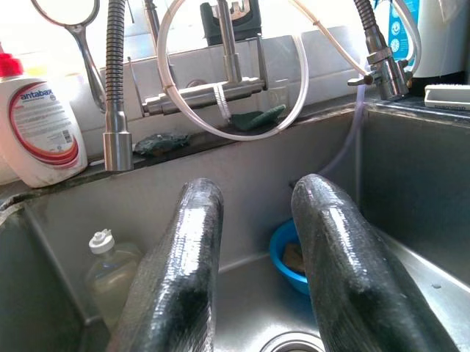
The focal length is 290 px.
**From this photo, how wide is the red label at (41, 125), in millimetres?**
About 67 millimetres across.

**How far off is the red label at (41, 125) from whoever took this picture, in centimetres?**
Depth: 35.1 centimetres.

